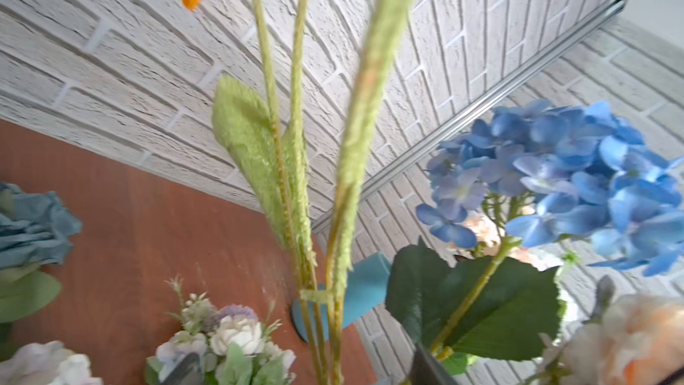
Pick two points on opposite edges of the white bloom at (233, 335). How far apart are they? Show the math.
True size ≈ 5.4 cm
Edge pixels: (212, 335), (262, 335)
Apparent size = 262 − 212 = 50 px
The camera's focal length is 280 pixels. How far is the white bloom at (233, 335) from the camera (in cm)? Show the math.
Distance = focal length × true size / apparent size = 280 × 5.4 / 50 = 30.2 cm
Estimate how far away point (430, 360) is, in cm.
8.4
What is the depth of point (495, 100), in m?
0.774
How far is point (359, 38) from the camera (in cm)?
49.5
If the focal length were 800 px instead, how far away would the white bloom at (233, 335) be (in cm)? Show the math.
Distance = focal length × true size / apparent size = 800 × 5.4 / 50 = 86.4 cm
